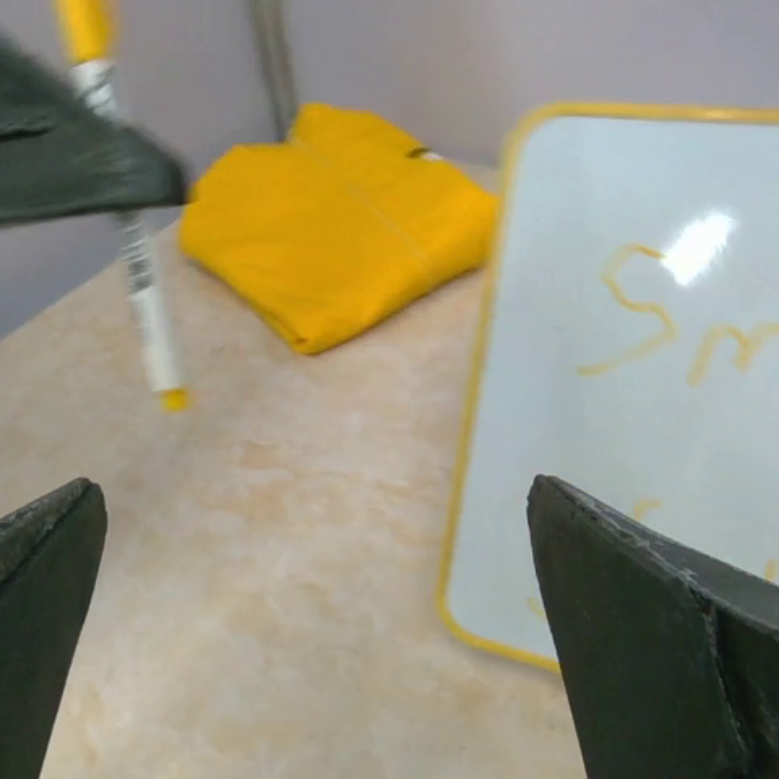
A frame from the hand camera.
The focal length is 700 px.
[request] The whiteboard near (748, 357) — left of the gripper or not?
[1] Yes [2] No
[reply] [2]
[request] The yellow cap near (99, 44) — left of the gripper or not?
[1] No [2] Yes
[reply] [2]
[request] If we only count the gripper's forward direction, how far is the whiteboard from the fingertips?
[1] 8 cm [2] 3 cm [3] 13 cm [4] 4 cm
[reply] [3]
[request] In the direction the fingers point, how far is the yellow cap near (99, 44) ahead of the jaws?
[1] 11 cm [2] 17 cm [3] 8 cm
[reply] [1]
